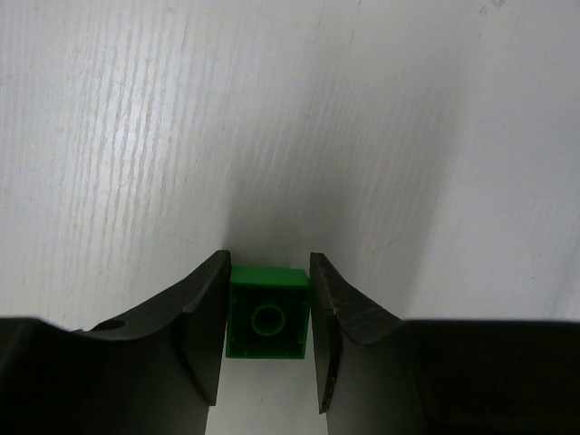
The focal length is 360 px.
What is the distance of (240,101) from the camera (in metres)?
0.14

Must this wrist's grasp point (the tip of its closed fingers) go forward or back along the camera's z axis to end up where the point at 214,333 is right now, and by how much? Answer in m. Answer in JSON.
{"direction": "back", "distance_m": 0.039}

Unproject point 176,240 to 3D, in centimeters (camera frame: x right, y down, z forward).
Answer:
(-4.4, 0.8, 14.8)

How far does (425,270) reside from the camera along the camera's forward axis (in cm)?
16.4

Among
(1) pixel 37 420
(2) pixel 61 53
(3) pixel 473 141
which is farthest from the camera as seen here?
(3) pixel 473 141

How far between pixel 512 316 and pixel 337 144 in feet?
0.41

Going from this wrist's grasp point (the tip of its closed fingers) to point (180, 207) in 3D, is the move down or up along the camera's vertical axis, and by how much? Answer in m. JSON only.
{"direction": "up", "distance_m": 0.022}

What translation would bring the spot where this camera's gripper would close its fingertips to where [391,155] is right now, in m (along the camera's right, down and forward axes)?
(0.052, -0.045, 0.001)

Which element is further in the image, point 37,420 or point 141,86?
point 141,86

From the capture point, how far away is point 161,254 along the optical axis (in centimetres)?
14.8

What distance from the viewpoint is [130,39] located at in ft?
0.43

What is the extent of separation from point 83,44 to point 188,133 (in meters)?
0.05

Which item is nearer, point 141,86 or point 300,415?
point 141,86

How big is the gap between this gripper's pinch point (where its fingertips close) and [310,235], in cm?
2.1

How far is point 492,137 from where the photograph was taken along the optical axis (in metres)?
0.15

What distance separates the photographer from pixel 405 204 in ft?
0.51

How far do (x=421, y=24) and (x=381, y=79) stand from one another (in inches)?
1.05

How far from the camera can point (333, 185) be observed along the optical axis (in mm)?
151

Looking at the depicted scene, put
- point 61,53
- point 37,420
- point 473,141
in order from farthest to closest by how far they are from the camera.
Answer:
point 473,141 > point 61,53 > point 37,420

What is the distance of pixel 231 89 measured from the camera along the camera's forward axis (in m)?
0.14

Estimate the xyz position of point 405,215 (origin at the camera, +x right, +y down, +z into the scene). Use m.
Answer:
(0.054, -0.003, 0.157)

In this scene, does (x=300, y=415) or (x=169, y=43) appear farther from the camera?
(x=300, y=415)

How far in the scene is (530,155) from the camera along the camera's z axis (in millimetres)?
158

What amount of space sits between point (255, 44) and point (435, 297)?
0.448 ft

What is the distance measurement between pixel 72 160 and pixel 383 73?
128 millimetres

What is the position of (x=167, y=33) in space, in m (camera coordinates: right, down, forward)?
(-0.043, -0.070, 0.132)

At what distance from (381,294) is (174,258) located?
0.09m
